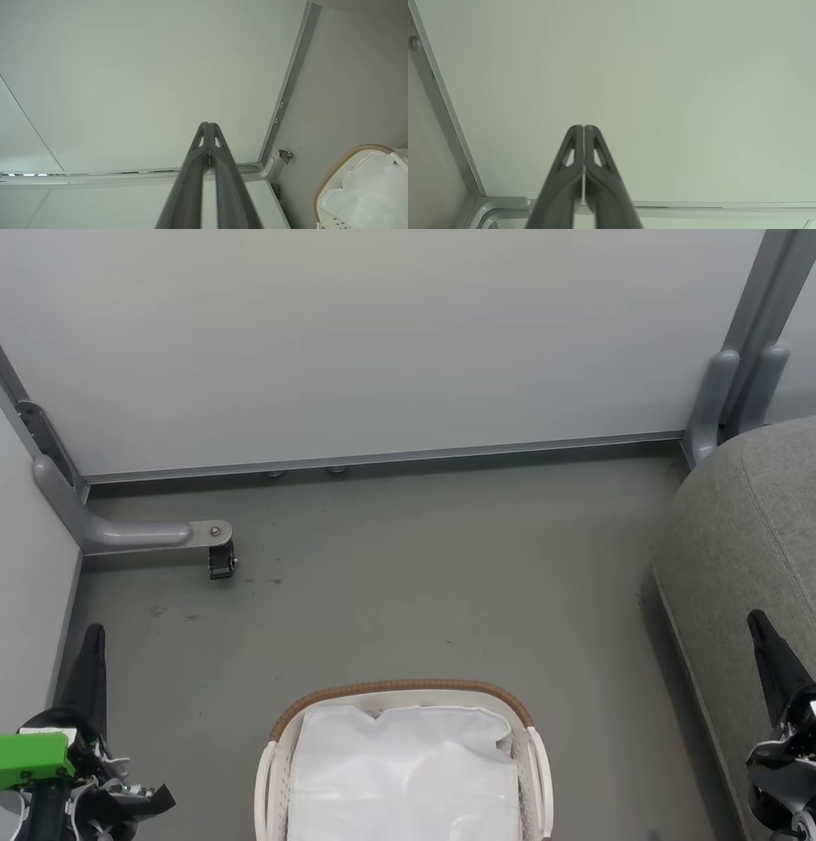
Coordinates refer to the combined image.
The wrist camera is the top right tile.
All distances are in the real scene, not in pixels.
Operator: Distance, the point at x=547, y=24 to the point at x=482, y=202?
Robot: 67.8 centimetres
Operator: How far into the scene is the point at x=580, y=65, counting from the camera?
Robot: 62.6 centimetres
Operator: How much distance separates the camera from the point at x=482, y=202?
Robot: 86.8 centimetres
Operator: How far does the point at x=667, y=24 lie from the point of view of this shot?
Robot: 57.9 centimetres
